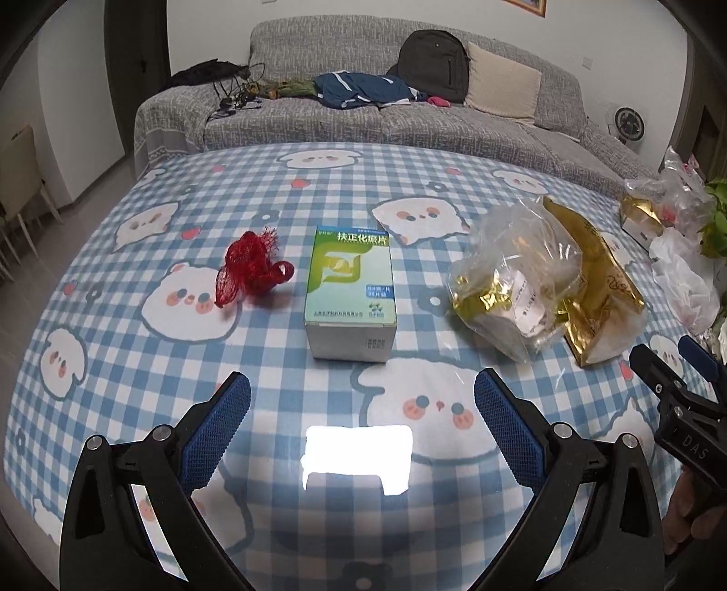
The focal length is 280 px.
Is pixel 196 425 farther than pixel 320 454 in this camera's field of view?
No

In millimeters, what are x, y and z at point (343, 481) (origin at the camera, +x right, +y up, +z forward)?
(-10, -100, 129)

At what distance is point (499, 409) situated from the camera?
0.284 feet

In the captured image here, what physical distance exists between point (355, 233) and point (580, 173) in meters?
1.136

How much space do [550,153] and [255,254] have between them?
1.133m

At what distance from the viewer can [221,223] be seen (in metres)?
0.265

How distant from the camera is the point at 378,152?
0.395 m

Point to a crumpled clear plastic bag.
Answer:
(514, 277)

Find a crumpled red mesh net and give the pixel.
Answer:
(252, 268)

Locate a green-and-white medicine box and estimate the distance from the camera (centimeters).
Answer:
(351, 291), 15.1 centimeters

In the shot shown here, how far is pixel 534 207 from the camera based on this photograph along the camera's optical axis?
0.160 meters

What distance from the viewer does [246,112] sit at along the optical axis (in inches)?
29.79

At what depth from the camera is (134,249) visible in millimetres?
238

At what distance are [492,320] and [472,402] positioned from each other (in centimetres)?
5.4

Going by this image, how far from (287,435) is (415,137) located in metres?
0.851

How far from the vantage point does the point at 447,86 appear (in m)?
0.961

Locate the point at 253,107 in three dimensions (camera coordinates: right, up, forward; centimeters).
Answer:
(-40.3, 71.5, 81.0)

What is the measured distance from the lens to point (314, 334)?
0.484 feet

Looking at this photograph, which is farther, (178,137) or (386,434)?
(178,137)

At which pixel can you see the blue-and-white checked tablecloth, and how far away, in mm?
(282, 191), 307 mm
